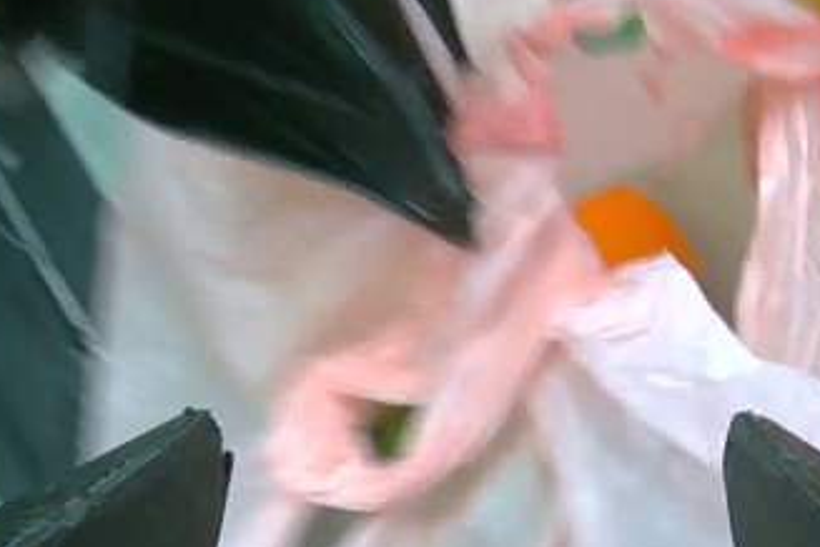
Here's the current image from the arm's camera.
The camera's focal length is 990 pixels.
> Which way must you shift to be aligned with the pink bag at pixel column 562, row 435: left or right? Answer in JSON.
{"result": "right"}
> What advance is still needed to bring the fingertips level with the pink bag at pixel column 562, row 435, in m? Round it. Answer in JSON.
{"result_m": 0.03}
